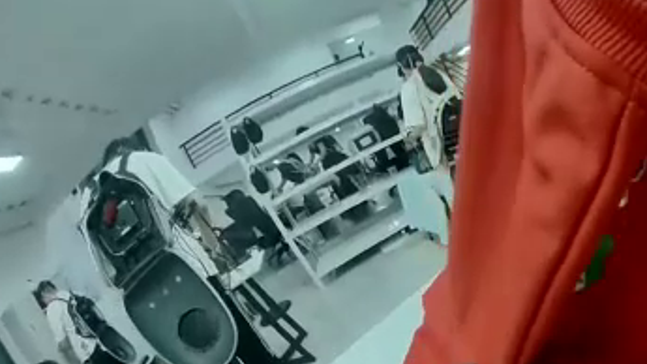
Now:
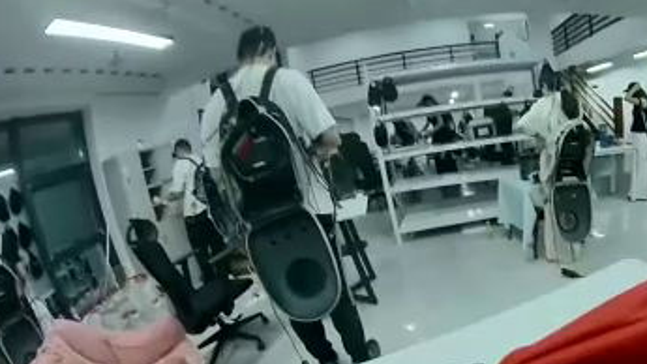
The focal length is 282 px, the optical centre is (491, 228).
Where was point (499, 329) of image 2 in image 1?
[377, 345]
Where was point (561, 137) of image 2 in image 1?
[438, 115]
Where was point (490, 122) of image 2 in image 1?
[370, 130]
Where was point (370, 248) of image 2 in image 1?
[293, 306]
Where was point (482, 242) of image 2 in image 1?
[407, 255]
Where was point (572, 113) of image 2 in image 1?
[440, 87]
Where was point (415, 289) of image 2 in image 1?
[350, 329]
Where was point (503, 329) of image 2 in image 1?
[382, 343]
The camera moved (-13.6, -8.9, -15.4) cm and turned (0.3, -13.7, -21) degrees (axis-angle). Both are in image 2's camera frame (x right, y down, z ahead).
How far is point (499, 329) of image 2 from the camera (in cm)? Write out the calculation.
Match in image 1: (377, 345)
Lens distortion: too large to triangulate
Depth ≈ 55.3 cm
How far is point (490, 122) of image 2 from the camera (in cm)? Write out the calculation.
Match in image 1: (370, 130)
Lens distortion: too large to triangulate
Depth ≈ 309.9 cm
